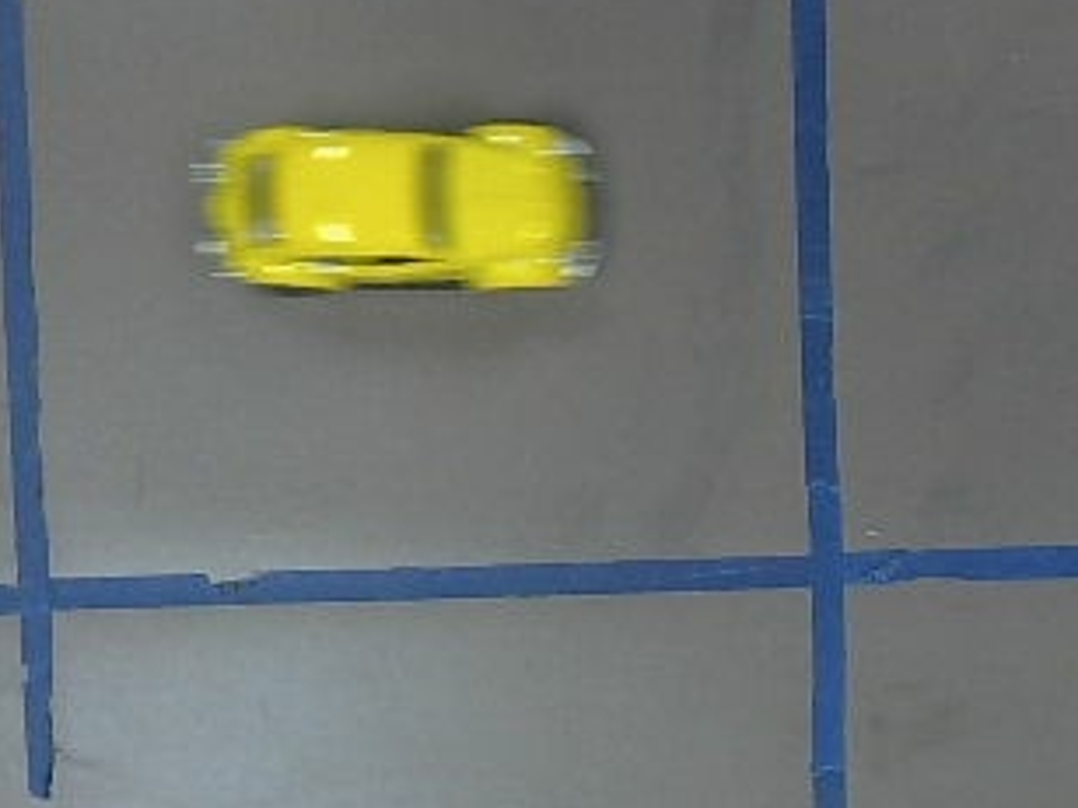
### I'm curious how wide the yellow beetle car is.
About 44mm.

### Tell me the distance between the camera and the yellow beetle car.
About 472mm.

